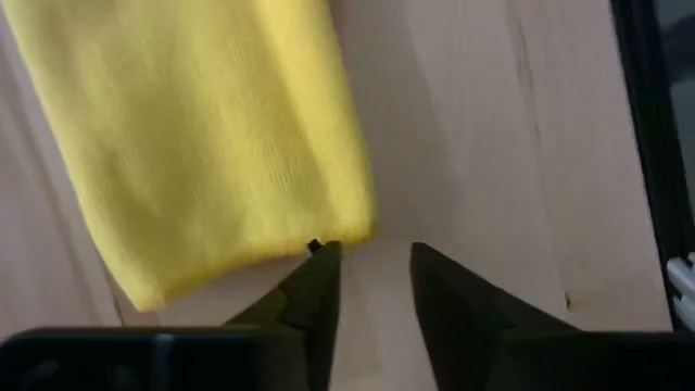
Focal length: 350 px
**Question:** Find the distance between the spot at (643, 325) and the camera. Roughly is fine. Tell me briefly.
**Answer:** Roughly 16 centimetres from the viewpoint.

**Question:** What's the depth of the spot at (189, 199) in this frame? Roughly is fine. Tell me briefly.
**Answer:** It's 11 centimetres away.

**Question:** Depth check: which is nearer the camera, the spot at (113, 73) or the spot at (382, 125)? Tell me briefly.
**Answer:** The spot at (113, 73), it seems.

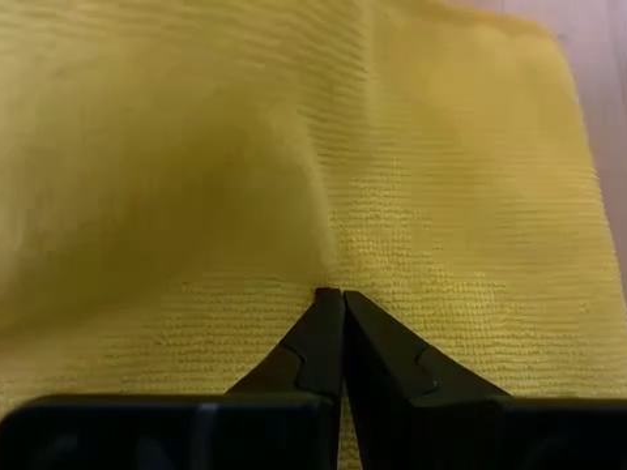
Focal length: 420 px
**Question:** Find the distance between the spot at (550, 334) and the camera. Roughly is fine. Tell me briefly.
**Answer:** Roughly 11 centimetres from the viewpoint.

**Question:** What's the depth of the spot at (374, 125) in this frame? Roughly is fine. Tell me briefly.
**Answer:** It's 12 centimetres away.

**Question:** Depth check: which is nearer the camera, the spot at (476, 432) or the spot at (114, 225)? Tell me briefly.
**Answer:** The spot at (476, 432), it seems.

